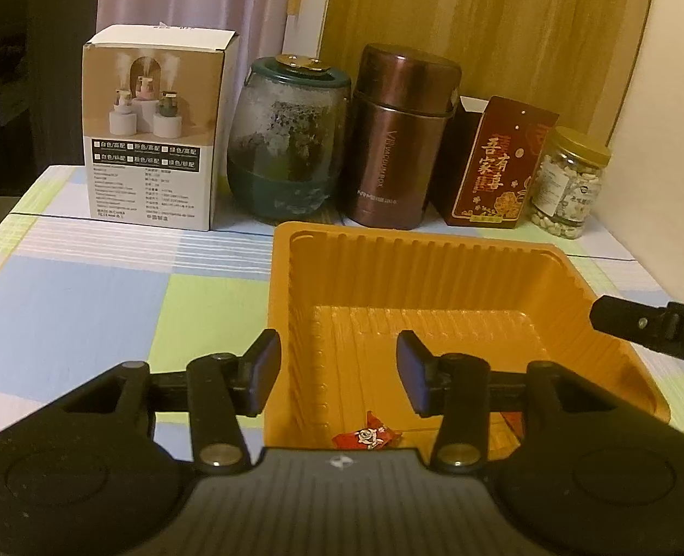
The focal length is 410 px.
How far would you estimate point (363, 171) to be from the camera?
0.429 meters

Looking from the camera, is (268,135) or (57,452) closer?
(57,452)

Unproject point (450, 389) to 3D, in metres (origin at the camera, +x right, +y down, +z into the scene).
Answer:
(0.024, 0.026, 0.088)

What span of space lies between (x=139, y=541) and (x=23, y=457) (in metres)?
0.029

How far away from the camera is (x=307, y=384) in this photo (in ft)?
0.889

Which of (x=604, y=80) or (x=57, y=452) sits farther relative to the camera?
(x=604, y=80)

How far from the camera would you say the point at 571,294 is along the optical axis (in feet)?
1.068

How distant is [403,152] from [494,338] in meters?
0.211

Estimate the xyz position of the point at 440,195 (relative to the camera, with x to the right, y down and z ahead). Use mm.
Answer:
(127, -105, 506)

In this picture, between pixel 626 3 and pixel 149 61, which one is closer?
pixel 149 61

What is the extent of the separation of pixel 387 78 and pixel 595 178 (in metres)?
0.331

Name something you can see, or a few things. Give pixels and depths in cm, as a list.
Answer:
- red candy [366,437]: 23.8 cm
- white box [155,133]: 32.0 cm
- orange tray [406,270]: 34.2 cm
- counter [79,298]: 28.4 cm

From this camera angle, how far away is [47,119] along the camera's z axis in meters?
0.464

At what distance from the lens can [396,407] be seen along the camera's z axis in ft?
0.903

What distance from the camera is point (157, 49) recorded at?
0.892ft

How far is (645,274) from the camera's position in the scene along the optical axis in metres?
0.489

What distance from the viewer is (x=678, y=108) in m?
0.411

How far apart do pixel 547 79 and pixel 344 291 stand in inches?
17.07
